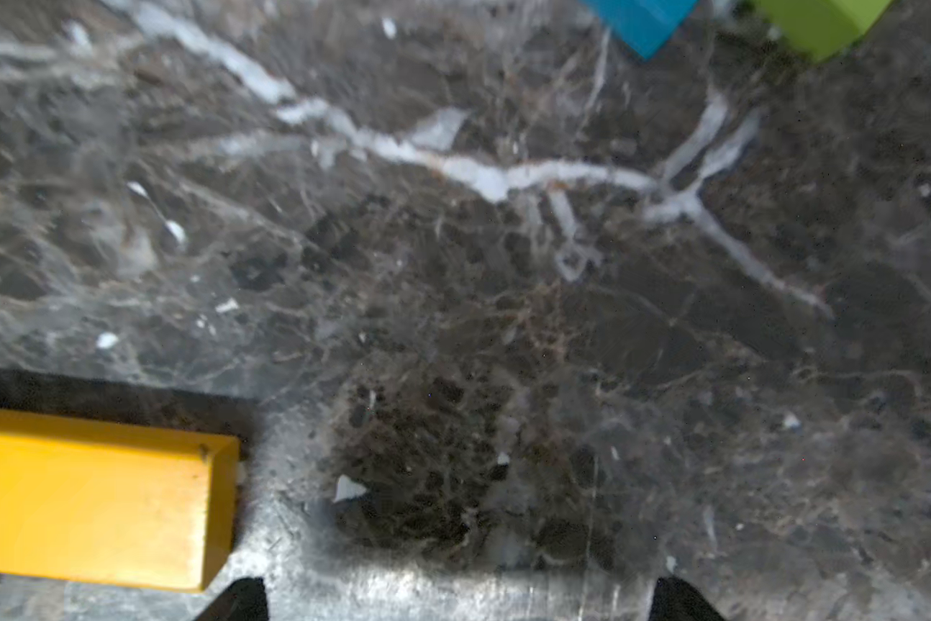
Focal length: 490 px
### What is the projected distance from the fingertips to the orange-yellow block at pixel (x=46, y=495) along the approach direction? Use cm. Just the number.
1.3

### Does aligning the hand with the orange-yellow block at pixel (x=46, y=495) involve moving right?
No

